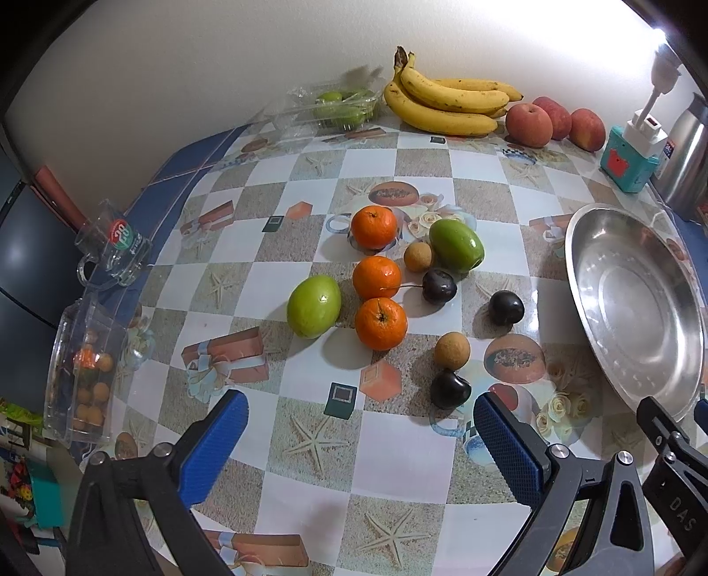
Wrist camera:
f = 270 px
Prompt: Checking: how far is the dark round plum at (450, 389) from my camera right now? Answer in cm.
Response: 15.8 centimeters.

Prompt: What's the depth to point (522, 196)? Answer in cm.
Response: 23.9 centimeters.

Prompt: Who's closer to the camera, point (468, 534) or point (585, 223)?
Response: Point (468, 534).

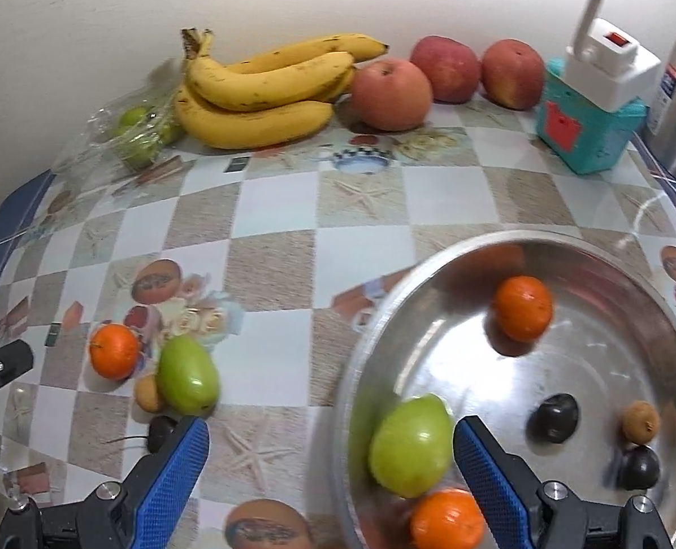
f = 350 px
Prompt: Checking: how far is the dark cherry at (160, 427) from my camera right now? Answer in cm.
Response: 16.9 centimeters.

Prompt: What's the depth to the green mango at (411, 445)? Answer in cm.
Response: 13.4 centimeters.

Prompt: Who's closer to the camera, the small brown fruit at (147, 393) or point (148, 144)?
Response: The small brown fruit at (147, 393).

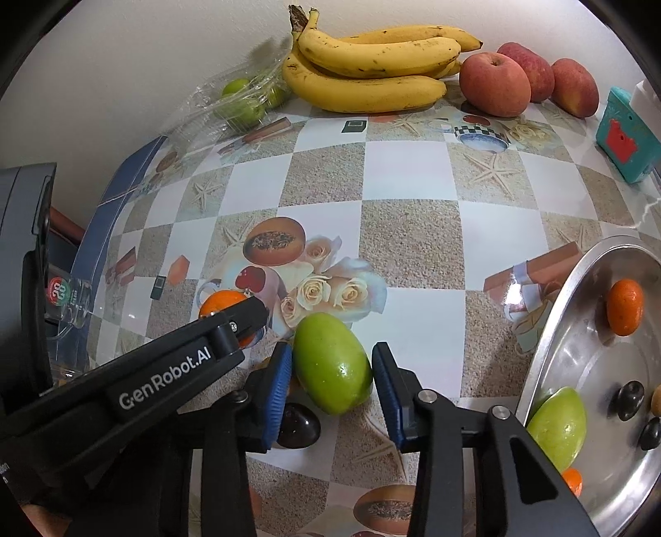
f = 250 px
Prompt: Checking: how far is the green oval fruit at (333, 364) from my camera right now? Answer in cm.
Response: 10.8 centimeters.

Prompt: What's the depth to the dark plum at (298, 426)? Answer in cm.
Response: 11.6 centimeters.

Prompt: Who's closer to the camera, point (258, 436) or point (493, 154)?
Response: Point (258, 436).

